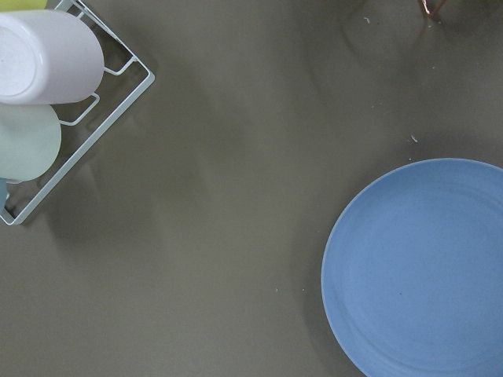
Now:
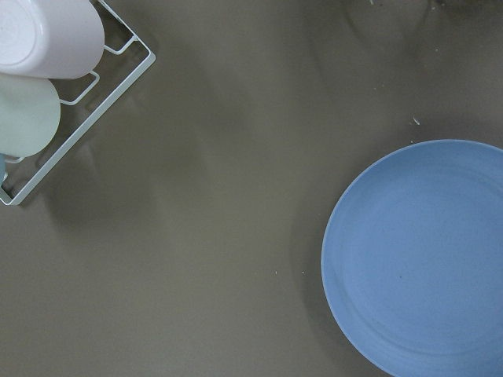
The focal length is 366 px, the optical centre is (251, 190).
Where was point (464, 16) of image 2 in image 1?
[461, 34]
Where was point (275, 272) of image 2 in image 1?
[275, 290]
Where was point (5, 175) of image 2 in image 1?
[8, 195]
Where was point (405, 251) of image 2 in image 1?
[405, 268]
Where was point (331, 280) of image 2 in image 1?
[331, 298]
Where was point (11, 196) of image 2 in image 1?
[13, 216]
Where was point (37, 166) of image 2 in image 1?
[38, 186]
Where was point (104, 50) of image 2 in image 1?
[104, 72]
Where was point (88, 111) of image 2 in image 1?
[89, 131]
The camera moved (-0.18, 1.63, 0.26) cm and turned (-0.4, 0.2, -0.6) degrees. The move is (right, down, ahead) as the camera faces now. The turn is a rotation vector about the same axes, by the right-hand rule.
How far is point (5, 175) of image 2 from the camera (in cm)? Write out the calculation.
In image 1: (8, 195)
Lens distortion: small
Corrected for the turn = (8, 195) rotated by (0.4, -0.2, 0.6) degrees = (6, 190)
Disparity in y = 190 - 175 = 15 px
Pixels from centre = 190 - 190 = 0 px
Depth = (focal length · move down - pixels from centre · move ahead) / disparity = (366 · 1.63 - 0 · 0.26) / 15 = (596.58 - 0) / 15 = 596.58 / 15 = 39.8 cm
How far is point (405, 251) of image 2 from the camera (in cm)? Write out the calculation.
In image 1: (405, 268)
Lens distortion: small
Corrected for the turn = (405, 268) rotated by (0.4, -0.2, 0.6) degrees = (402, 267)
Disparity in y = 267 - 251 = 16 px
Pixels from centre = 267 - 190 = 77 px
Depth = (focal length · move down - pixels from centre · move ahead) / disparity = (366 · 1.63 - 77 · 0.26) / 16 = (596.58 - 20.02) / 16 = 576.56 / 16 = 36.0 cm
